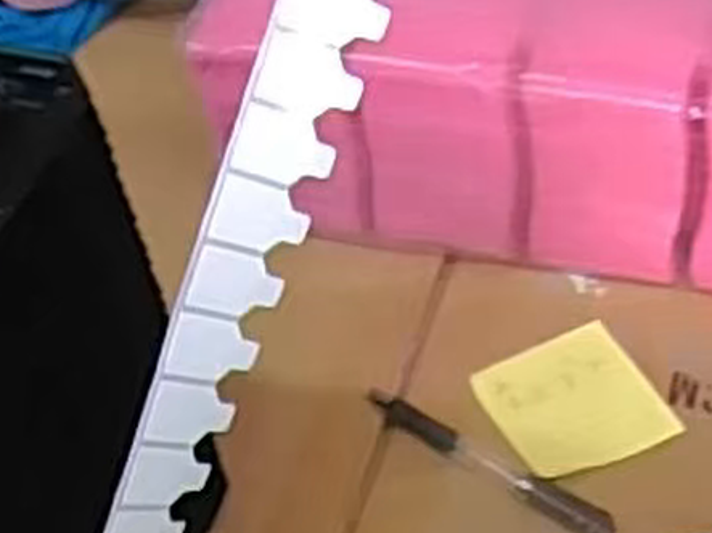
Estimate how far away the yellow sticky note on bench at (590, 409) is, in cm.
62.3
